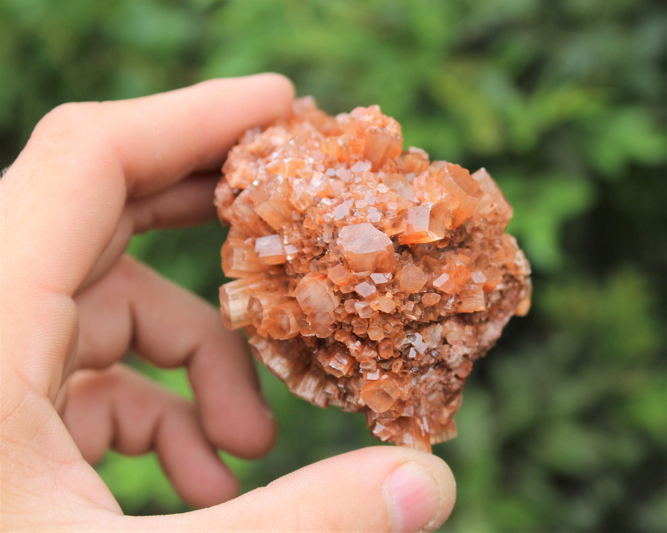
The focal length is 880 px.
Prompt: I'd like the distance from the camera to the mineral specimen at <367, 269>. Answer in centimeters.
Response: 19.7 cm

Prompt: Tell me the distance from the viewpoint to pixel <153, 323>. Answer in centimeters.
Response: 27.6 cm

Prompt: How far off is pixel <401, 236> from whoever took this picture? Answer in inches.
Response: 8.0 in

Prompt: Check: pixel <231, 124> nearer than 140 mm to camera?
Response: nope

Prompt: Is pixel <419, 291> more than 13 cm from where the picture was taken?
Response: yep

